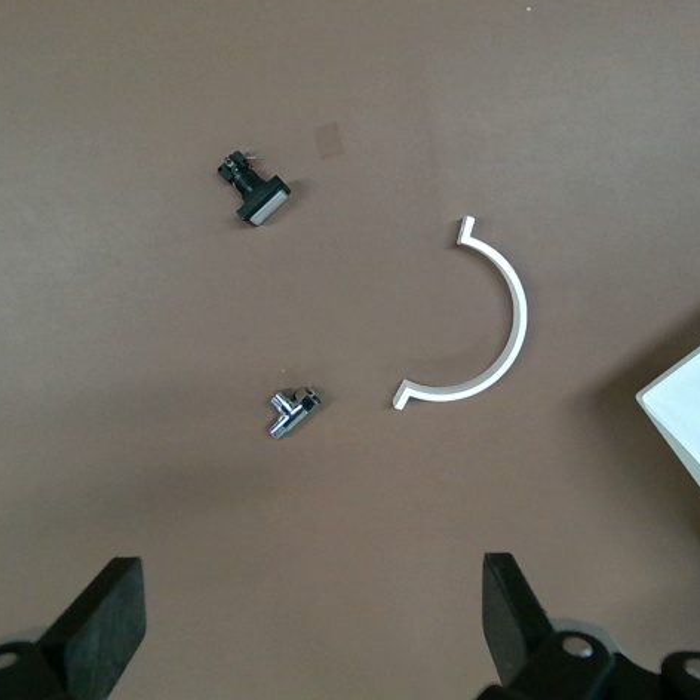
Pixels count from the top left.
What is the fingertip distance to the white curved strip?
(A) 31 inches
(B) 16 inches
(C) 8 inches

(B) 16 inches

